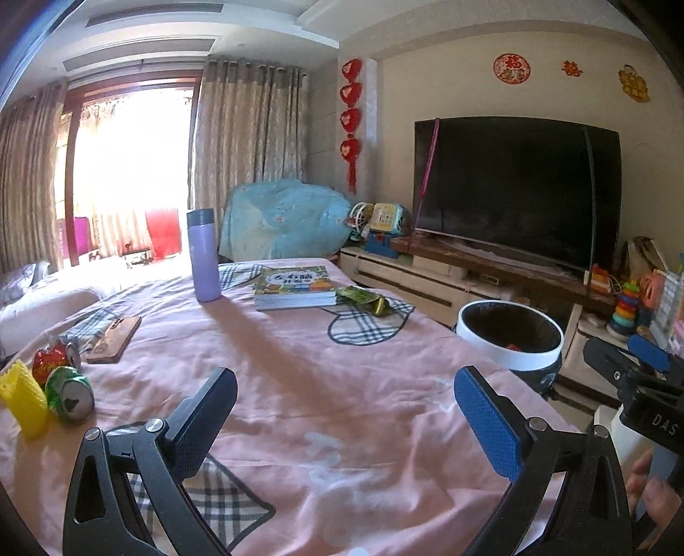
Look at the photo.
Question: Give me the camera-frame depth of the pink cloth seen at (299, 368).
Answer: That's 36.2cm.

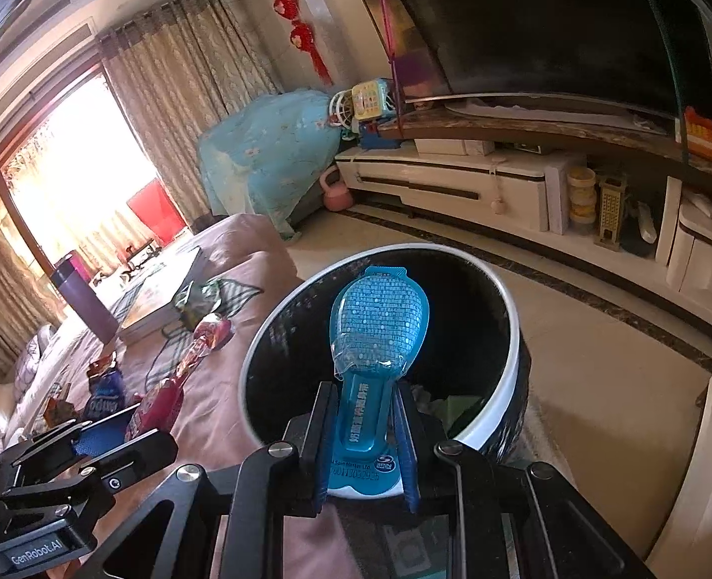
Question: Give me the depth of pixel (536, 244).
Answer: That's 80.7cm.

